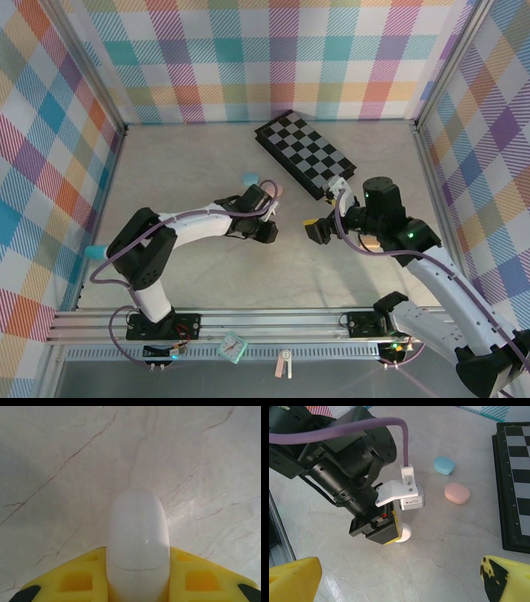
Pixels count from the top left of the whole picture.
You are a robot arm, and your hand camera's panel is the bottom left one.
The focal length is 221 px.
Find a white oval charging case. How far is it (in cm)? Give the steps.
Pixel: (138, 538)
Opposite edges: (106, 549), (169, 549)
Apparent size = 169 − 106 = 63 px
Physical size ≈ 1.9 cm
Distance = focal length × physical size / apparent size = 221 × 1.9 / 63 = 6.7 cm
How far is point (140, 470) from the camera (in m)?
0.12
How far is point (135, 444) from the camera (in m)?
0.12
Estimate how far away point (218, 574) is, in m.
0.06
